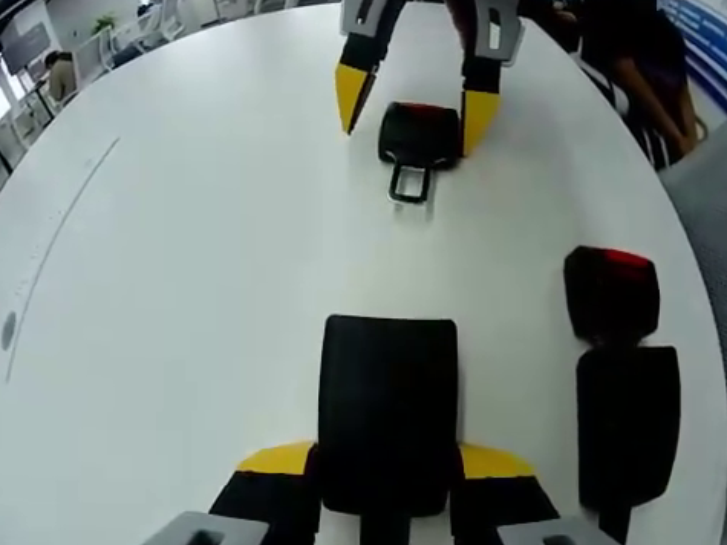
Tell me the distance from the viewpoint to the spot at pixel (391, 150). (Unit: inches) 7.5 in
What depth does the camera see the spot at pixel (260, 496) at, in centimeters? 6.6 cm
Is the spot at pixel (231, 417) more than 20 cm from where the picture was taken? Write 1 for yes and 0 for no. 0
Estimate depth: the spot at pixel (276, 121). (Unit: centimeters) 23.6 cm
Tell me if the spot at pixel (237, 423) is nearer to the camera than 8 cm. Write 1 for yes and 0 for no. 0
